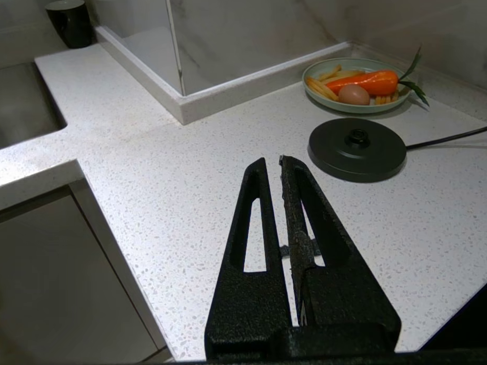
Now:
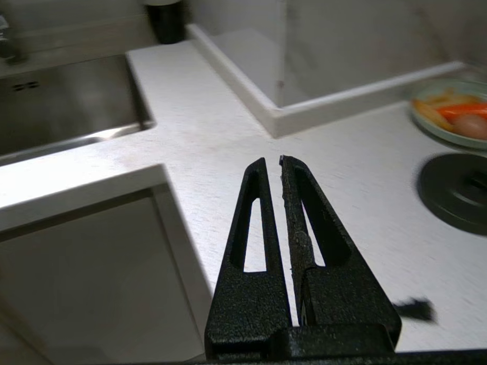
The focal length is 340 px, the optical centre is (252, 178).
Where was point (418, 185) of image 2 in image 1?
[308, 148]
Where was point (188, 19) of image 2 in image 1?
[95, 23]
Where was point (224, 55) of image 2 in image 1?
[132, 53]
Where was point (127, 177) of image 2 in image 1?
[40, 176]
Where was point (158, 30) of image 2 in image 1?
[64, 35]
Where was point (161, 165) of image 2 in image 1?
[75, 161]
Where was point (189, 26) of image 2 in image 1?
[97, 29]
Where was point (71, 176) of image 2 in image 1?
out of view
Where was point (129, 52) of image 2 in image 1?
[37, 59]
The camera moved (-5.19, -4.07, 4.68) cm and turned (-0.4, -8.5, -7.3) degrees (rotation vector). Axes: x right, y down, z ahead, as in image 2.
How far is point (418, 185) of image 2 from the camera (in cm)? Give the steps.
Match in image 1: (308, 148)
Lens distortion: small
With the camera's turn undone = (308, 148) rotated by (0.4, 8.5, 7.3) degrees = (365, 155)
Disparity in x = 365 − 418 = -53 px
Pixels from centre = 365 − 252 = 113 px
Depth = (focal length × move right − pixels from centre × move ahead) ÷ disparity = (340 × (-5.19) − 113 × 4.68) ÷ (-53) = (-1764.6 − 528.84) ÷ (-53) = -2293.44 ÷ (-53) = 43.3 cm
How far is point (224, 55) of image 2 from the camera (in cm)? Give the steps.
Match in image 1: (132, 53)
Lens distortion: small
With the camera's turn undone = (132, 53) rotated by (0.4, 8.5, 7.3) degrees = (202, 44)
Disparity in x = 202 − 224 = -22 px
Pixels from centre = 202 − 252 = -50 px
Depth = (focal length × move right − pixels from centre × move ahead) ÷ disparity = (340 × (-5.19) − (-50) × 4.68) ÷ (-22) = (-1764.6 − (-234)) ÷ (-22) = -1530.6 ÷ (-22) = 69.6 cm
